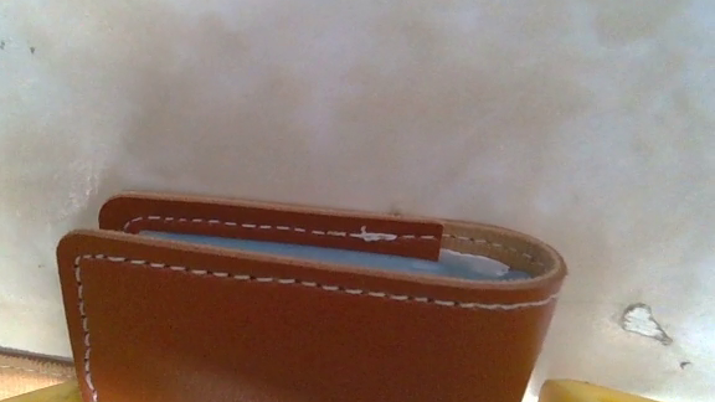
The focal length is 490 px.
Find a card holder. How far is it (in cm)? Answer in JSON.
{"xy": [263, 379], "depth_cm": 7.4}
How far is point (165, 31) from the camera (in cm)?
7.3
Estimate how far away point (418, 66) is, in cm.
7.3
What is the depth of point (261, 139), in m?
0.079
